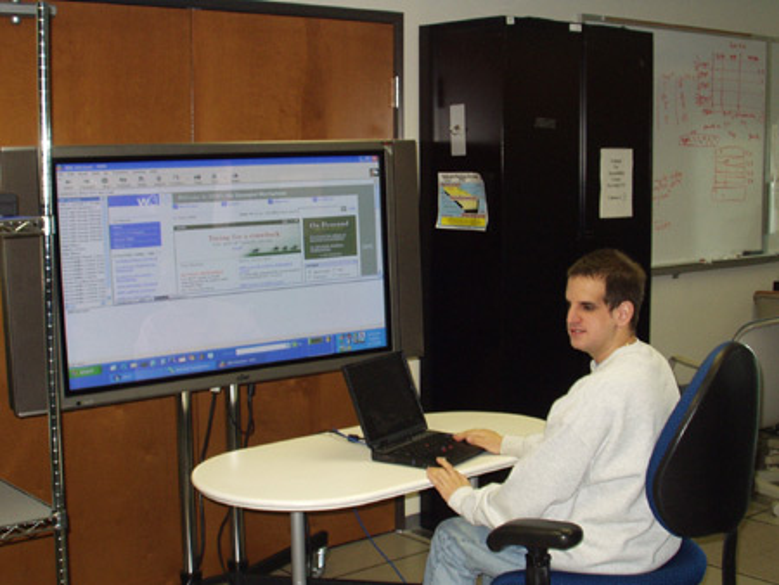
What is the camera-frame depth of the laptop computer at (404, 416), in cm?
247.9
